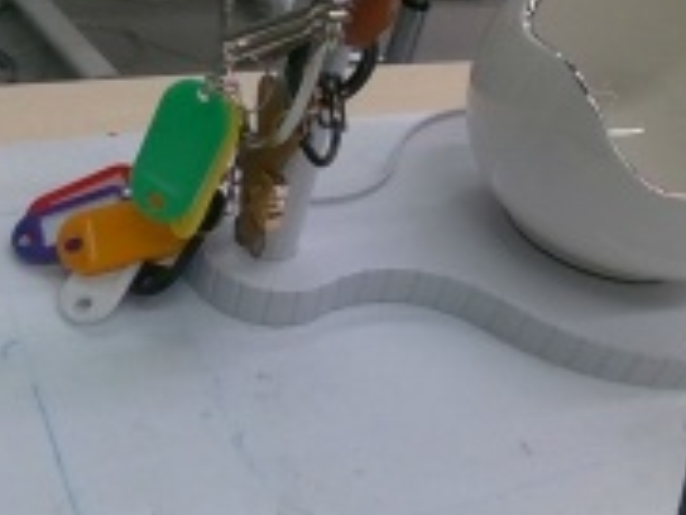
1. Tell me the distance between the surface at (210,160) and the surface at (198,361). Answer in centimeters.
6.5
2. distance camera the surface at (13,115)
Answer in centimeters.
37.2
3. Camera-to-surface at (297,471) range? Answer in centimeters.
23.8
4. Give me the direct distance from the surface at (62,490) to the surface at (297,471). Answer in centimeters.
6.8
5. Find the depth of the surface at (210,160). Answer in centimeters.
24.3
